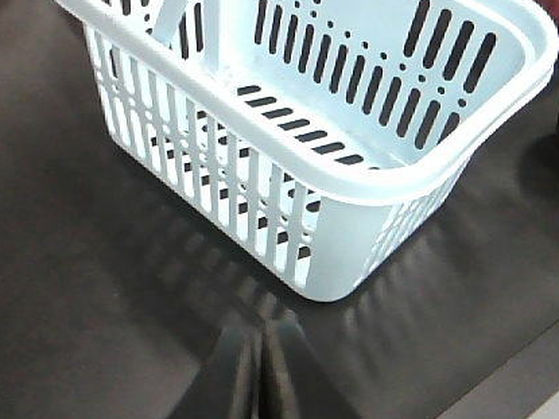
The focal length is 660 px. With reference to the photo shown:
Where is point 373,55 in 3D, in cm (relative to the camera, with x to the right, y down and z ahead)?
(6.7, -11.0, 47.3)

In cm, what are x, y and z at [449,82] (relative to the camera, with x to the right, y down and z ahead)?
(11.3, -8.5, 44.4)

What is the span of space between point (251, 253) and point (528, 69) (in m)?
0.204

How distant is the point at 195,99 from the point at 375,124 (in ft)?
0.683

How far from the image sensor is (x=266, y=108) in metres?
0.529

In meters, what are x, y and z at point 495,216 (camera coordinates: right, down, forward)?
(0.156, 0.005, 0.485)

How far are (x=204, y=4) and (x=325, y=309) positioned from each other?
225mm

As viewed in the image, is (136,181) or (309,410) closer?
(309,410)

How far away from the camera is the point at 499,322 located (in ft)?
1.410

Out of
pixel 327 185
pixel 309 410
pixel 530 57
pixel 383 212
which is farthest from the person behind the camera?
pixel 530 57

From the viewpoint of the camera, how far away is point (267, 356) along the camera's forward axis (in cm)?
10.0

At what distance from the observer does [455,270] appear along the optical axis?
0.452 meters

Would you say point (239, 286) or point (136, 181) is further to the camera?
point (136, 181)

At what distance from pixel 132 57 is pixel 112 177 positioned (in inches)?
5.69

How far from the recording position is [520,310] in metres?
0.437

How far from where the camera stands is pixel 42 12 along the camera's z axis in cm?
58.7

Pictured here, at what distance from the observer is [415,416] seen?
38.5cm

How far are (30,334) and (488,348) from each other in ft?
0.915

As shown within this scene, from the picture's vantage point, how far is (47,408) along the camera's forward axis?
1.193ft

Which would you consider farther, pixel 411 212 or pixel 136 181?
pixel 136 181

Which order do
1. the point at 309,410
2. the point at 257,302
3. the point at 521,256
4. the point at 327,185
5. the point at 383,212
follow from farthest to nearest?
the point at 521,256, the point at 257,302, the point at 383,212, the point at 327,185, the point at 309,410

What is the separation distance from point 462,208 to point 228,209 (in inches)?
6.98

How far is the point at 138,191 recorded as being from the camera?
46.8cm
